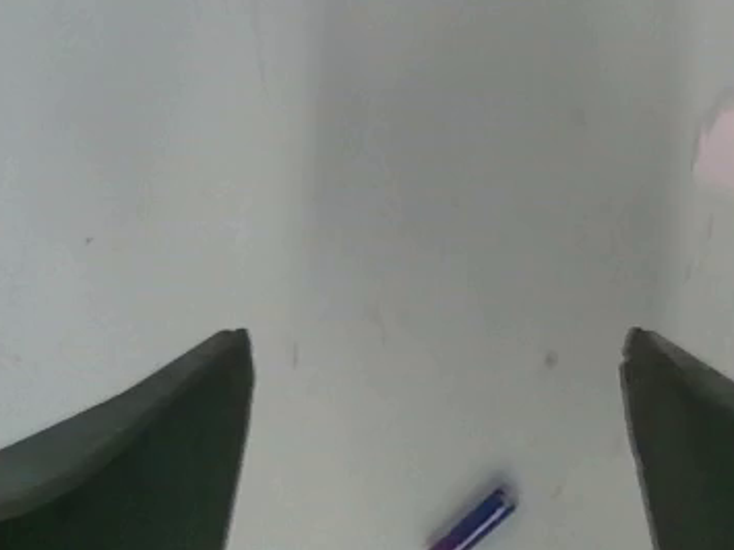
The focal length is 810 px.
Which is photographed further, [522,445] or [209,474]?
[522,445]

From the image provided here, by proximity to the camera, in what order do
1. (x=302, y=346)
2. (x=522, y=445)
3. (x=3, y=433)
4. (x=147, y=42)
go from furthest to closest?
(x=3, y=433) → (x=147, y=42) → (x=302, y=346) → (x=522, y=445)

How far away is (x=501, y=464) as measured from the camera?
0.955 ft

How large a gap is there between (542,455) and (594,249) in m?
0.076

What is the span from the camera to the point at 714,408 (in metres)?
0.099

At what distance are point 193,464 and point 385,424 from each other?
197 millimetres

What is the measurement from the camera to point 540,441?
284mm

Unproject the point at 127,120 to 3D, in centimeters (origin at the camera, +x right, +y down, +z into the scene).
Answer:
(-10.5, -6.8, 36.4)

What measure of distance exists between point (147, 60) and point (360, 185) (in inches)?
4.65

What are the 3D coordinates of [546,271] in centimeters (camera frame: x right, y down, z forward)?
(6.4, -0.1, 28.2)

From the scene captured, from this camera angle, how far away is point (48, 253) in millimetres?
386

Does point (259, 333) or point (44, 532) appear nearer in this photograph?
point (44, 532)

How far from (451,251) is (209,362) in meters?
0.179

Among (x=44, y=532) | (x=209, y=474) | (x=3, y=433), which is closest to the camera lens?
(x=44, y=532)

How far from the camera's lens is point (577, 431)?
278mm

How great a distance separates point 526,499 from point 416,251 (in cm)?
9.9

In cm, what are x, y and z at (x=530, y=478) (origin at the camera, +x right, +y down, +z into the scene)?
(5.9, 7.3, 28.6)

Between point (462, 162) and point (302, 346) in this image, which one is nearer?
point (462, 162)

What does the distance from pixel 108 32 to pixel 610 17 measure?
8.74 inches

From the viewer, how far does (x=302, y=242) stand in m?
0.326

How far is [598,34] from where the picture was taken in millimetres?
272

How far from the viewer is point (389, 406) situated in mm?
310

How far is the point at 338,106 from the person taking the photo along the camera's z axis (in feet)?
1.042
